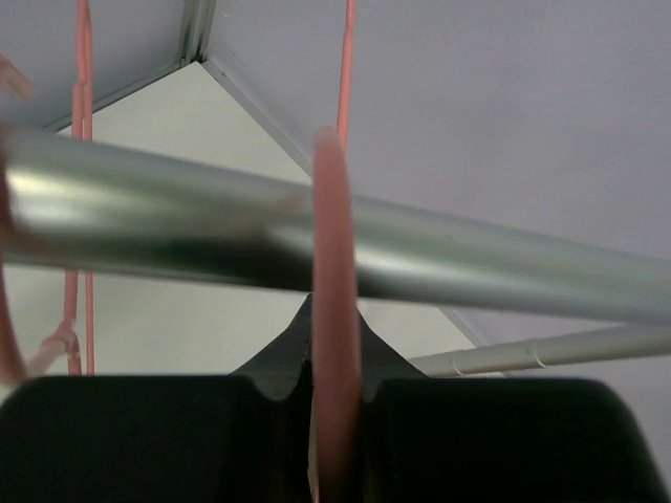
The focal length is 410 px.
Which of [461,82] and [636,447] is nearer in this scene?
[636,447]

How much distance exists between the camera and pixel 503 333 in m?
0.692

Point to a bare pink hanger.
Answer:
(336,304)

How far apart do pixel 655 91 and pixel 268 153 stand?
496 mm

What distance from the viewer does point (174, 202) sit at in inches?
3.71

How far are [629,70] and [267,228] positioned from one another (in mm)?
414

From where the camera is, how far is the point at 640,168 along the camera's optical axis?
407 millimetres

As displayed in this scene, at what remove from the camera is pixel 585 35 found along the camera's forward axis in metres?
0.363

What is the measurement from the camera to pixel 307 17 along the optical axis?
51.8 cm

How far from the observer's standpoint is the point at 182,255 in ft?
0.316

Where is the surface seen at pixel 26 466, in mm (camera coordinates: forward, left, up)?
(30, 23, -16)

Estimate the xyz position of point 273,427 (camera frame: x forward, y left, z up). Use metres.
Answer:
(0.040, 0.006, -0.017)

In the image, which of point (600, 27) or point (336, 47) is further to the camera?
point (336, 47)

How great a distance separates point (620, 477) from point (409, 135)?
1.801ft

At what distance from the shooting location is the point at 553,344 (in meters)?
0.281

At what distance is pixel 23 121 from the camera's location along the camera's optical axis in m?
0.508

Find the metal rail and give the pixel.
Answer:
(472,261)

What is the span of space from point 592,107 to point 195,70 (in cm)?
56.2

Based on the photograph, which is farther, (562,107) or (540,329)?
(540,329)
